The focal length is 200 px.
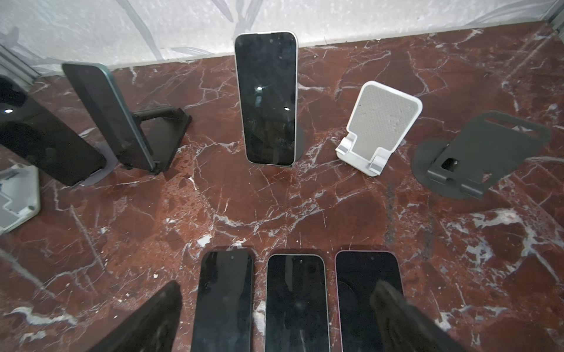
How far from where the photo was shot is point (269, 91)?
0.769 feet

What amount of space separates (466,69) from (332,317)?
16.47 inches

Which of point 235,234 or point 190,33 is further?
point 190,33

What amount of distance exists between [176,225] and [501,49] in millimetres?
596

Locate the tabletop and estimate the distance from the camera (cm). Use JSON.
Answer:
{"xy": [335, 213], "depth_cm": 27.0}

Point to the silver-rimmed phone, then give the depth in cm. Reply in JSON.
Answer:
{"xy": [265, 97], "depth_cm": 23.9}

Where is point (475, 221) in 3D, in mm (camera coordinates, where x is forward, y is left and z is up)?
(242, -246, -51)

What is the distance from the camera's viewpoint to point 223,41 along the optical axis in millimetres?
452

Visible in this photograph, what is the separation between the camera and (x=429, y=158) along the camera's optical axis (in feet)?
0.917

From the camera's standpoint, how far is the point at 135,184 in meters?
0.339

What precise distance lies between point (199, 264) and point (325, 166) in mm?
221

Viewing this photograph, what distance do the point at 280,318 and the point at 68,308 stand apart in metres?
0.298

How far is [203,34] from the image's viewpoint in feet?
1.448

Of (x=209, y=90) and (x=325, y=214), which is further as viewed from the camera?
(x=209, y=90)

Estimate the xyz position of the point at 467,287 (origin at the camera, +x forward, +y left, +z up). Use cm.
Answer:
(21.8, -21.3, -11.4)

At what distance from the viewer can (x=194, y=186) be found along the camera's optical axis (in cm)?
32.0

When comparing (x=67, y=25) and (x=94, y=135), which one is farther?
(x=67, y=25)

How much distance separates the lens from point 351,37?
1.389 feet

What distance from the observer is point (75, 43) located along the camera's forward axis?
47.7 centimetres
